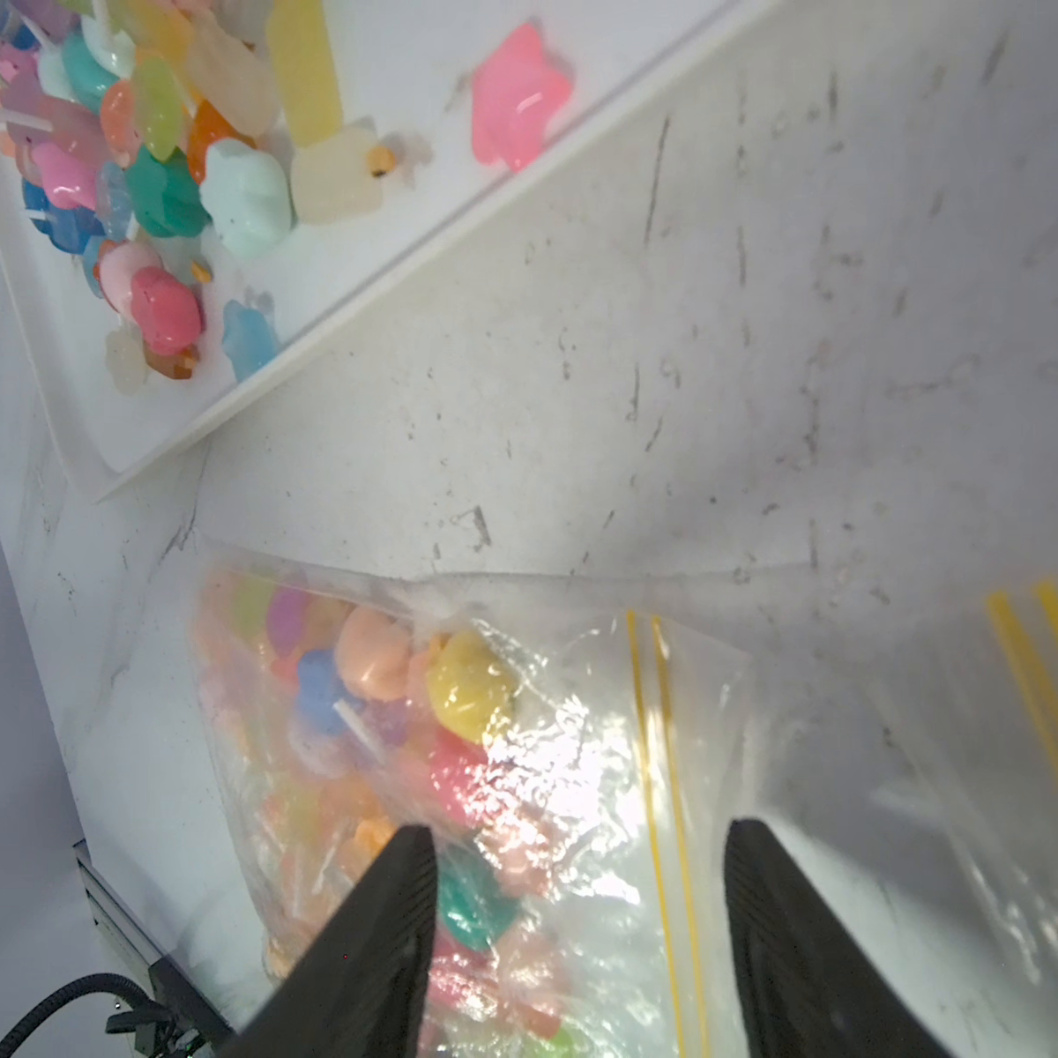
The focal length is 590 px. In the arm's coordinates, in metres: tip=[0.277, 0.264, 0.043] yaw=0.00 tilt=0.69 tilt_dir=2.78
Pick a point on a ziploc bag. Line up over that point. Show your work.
Ziploc bag: pixel (527, 725)
Going straight down, the gripper lands at: (661, 767)
Error right in the image ≈ -0.033 m
Error up in the image ≈ -0.003 m
Image right, in the arm's axes = (cos(yaw), sin(yaw)) = (cos(0.00), sin(0.00)) = (1.000, 0.000)
Image up, in the arm's axes = (-sin(yaw), cos(yaw)) = (0.000, 1.000)
Move = error right · image right + error up · image up = -0.033 · (1.000, 0.000) + (-0.003) · (0.000, 1.000) = (-0.033, -0.003) m
Goal = tip + move = (0.277, 0.264) + (-0.033, -0.003) = (0.244, 0.261) m
Distance to move = √((-0.033)² + (-0.003)²) = 0.033 m
Lined up before the move (within 0.02 m)? 0.033 ≥ 0.02, so no
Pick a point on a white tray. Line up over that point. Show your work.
White tray: pixel (404, 46)
Going straight down, the gripper lands at: (661, 767)
Error right in the image ≈ -0.058 m
Error up in the image ≈ 0.127 m
Image right, in the arm's axes = (cos(yaw), sin(yaw)) = (cos(0.00), sin(0.00)) = (1.000, 0.000)
Image up, in the arm's axes = (-sin(yaw), cos(yaw)) = (0.000, 1.000)
Move = error right · image right + error up · image up = -0.058 · (1.000, 0.000) + 0.127 · (0.000, 1.000) = (-0.058, 0.127) m
Goal = tip + move = (0.277, 0.264) + (-0.058, 0.127) = (0.219, 0.391) m
Distance to move = √((-0.058)² + 0.127²) = 0.140 m
Lined up before the move (within 0.02 m)? 0.140 ≥ 0.02, so no
